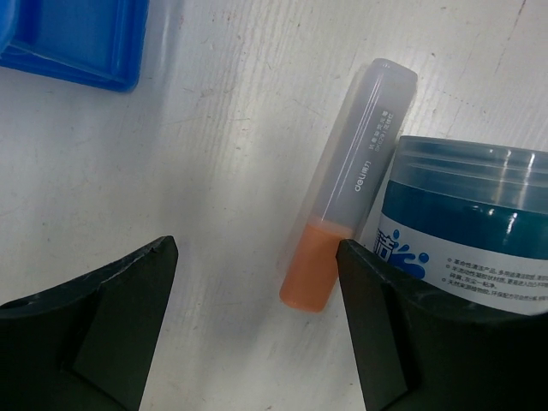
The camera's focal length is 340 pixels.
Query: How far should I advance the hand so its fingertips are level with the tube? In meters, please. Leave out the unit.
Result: 0.025
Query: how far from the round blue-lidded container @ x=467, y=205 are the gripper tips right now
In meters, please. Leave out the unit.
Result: 0.083
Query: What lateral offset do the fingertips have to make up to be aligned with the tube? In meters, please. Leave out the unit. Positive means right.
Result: 0.044
